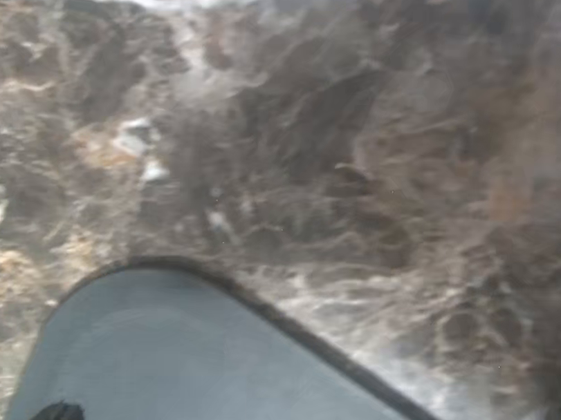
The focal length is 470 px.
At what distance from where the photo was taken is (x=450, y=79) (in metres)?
0.098

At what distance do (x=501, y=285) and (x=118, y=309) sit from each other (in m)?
0.098

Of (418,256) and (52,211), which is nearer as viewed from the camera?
(418,256)

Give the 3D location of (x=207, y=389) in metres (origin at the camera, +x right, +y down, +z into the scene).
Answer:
(-0.019, 0.043, 0.129)

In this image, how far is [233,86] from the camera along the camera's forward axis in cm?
11.2

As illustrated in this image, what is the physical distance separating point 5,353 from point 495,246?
5.45 inches

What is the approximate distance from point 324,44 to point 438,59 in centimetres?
2.6

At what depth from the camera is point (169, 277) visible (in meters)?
0.126

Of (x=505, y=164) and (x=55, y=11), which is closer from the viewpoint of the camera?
(x=505, y=164)

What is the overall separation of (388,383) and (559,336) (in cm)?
4.0

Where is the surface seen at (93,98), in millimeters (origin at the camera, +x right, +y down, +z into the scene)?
(-48, -28, 122)

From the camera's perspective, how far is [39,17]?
0.121 metres

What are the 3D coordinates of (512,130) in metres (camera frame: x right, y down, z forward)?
(0.050, -0.016, 0.097)

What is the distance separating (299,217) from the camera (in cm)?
11.4

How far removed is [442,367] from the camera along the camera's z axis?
0.364 feet

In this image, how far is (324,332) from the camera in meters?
0.118

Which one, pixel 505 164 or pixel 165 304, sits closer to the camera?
pixel 505 164

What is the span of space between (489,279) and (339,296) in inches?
1.35

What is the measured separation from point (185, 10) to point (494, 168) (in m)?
0.080

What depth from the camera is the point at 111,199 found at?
12.6 cm

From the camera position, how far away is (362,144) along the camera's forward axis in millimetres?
106
